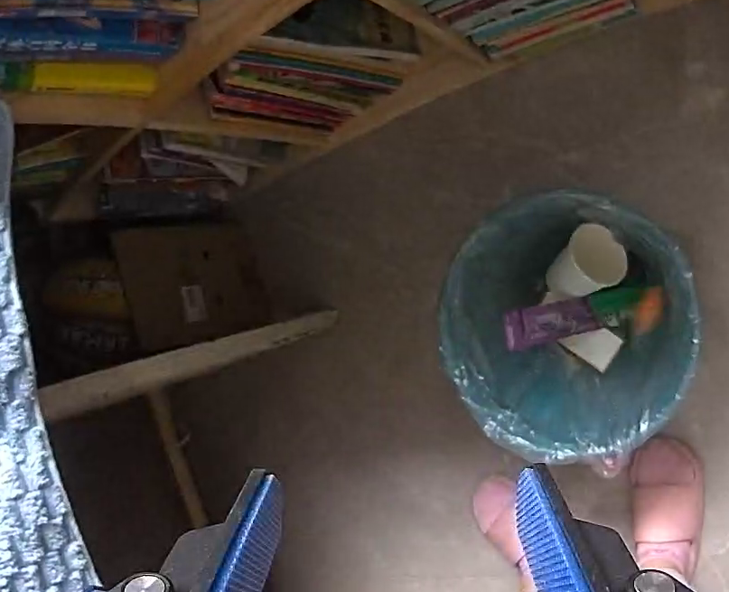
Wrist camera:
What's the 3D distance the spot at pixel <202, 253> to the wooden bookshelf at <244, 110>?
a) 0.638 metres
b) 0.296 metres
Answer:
b
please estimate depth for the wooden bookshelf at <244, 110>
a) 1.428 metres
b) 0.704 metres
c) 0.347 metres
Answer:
b
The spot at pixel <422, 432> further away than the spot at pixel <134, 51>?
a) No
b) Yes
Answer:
b
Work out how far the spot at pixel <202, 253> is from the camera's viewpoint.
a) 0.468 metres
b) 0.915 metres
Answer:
b
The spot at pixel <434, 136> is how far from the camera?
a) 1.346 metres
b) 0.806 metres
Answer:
b
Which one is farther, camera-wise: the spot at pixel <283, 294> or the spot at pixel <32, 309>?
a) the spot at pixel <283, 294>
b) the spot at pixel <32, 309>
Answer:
a
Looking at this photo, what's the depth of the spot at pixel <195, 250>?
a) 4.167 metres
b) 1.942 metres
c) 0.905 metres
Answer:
c
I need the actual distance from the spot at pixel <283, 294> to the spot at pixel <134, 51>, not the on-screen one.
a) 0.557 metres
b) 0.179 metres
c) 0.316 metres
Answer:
a
